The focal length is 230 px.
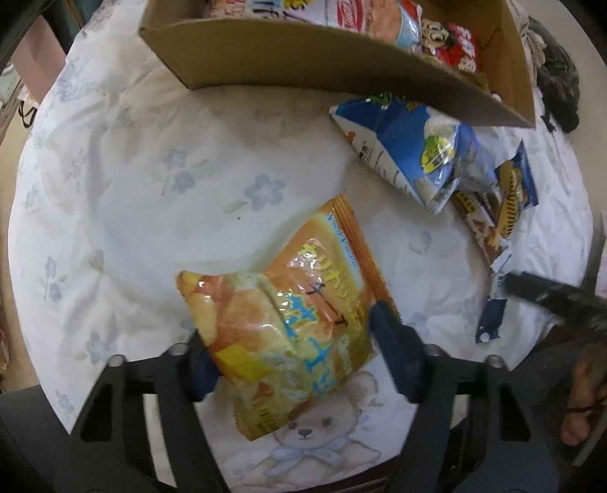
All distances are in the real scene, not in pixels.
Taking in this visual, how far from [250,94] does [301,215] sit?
3.75 inches

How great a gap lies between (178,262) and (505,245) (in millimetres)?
233

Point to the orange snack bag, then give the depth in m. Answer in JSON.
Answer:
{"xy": [281, 322], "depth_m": 0.080}

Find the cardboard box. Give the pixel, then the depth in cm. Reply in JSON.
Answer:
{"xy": [266, 53], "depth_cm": 9.0}

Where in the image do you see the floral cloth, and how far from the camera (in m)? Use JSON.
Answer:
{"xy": [133, 182], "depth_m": 0.111}

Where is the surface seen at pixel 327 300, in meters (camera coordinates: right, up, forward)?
(0.009, -0.023, 0.092)

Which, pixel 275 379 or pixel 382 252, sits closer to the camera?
pixel 275 379

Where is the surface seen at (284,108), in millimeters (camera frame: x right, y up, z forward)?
(-14, 91, 138)

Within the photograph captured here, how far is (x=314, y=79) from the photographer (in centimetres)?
12.6

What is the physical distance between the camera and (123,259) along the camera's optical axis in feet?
0.342

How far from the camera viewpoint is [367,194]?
5.56 inches

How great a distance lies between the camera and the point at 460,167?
0.095 meters

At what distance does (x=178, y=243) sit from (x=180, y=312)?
0.122 ft

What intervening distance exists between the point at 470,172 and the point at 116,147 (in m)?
0.225

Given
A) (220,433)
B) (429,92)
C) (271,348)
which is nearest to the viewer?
(271,348)

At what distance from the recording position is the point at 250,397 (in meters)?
0.076

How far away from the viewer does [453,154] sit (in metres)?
0.093

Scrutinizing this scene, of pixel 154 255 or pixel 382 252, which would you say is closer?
pixel 154 255

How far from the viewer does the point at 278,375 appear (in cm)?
7.7

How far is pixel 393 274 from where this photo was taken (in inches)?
5.39
